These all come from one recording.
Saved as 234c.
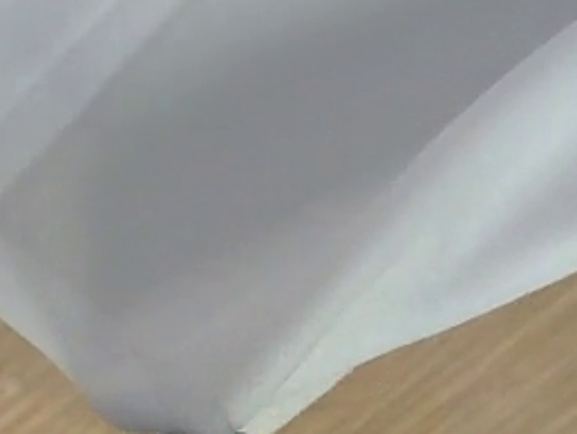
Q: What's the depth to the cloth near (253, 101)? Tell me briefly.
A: The camera is 23 cm from the cloth near (253, 101).
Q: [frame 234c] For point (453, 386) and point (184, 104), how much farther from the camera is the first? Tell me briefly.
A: It's 6 cm deeper.
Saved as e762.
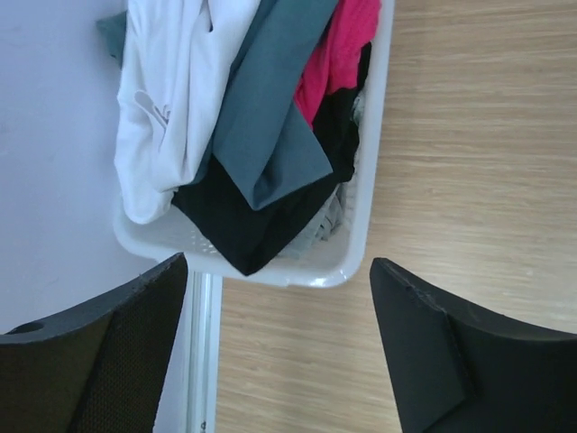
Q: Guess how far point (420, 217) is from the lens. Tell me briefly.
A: Approximately 38 cm.
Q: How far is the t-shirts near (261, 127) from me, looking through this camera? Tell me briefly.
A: About 27 cm from the camera.
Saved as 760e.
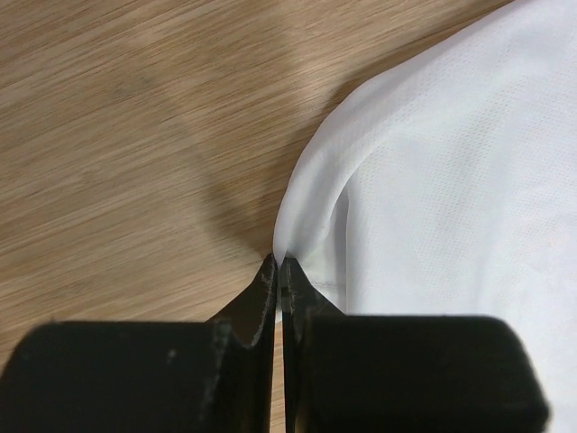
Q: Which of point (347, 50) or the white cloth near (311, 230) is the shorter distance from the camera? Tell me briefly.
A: Point (347, 50).
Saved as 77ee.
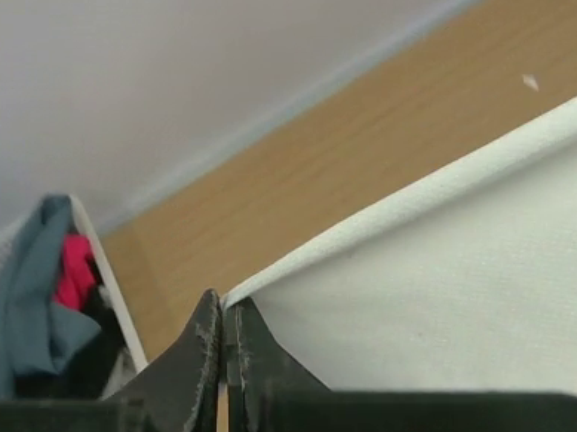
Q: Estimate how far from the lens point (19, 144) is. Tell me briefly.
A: Roughly 73 cm.
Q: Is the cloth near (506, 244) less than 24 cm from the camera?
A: yes
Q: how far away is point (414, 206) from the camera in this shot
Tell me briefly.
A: About 15 cm from the camera.
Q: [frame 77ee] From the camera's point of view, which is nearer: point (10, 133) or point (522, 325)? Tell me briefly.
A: Going with point (522, 325).
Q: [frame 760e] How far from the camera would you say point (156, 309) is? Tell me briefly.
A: It's 16 cm away.
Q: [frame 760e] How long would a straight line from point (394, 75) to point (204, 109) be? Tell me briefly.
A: approx 6 cm
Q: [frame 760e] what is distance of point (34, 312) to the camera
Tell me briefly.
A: The camera is 15 cm from point (34, 312).
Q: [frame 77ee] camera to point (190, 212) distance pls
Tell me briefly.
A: Looks like 85 cm.
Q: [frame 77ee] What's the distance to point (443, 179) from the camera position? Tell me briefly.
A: Its depth is about 15 cm.
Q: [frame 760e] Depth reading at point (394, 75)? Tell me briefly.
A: The depth is 12 cm.
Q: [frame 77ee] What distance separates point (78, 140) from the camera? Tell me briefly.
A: I'd say 78 cm.
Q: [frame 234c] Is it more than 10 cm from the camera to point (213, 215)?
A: yes
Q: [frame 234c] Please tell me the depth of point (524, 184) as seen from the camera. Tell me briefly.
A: That's 24 cm.
